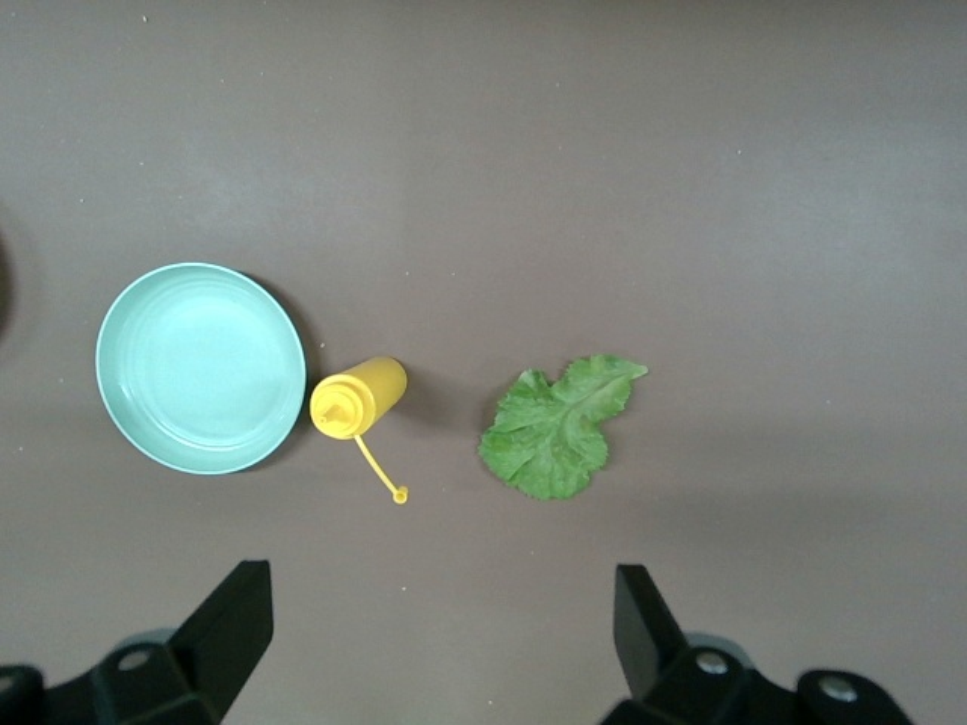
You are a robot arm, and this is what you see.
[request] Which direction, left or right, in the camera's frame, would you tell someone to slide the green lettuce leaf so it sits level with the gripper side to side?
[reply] Left.
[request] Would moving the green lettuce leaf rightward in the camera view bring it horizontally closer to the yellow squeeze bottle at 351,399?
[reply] No.
